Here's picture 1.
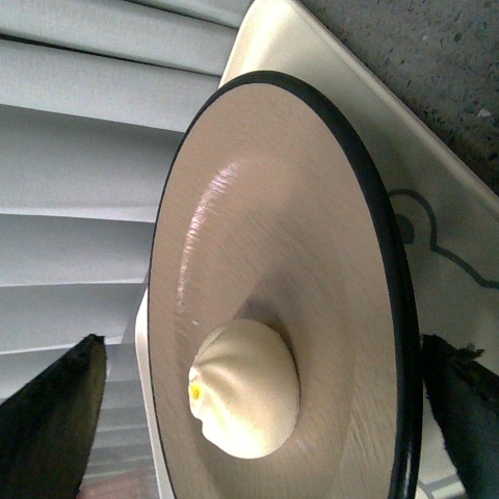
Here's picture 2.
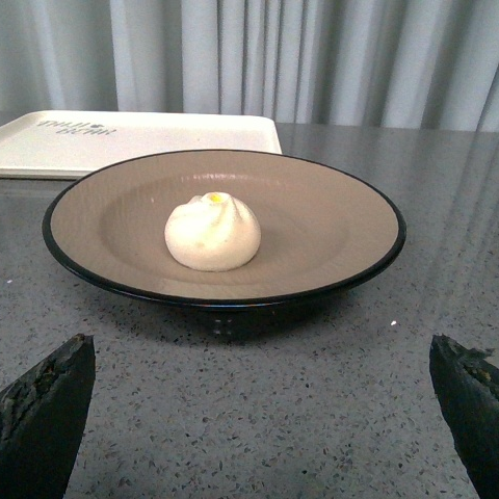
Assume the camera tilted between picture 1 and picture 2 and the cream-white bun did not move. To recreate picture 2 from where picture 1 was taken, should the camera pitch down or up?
down
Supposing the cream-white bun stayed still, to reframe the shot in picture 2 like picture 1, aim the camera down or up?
up
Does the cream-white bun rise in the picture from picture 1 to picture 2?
yes
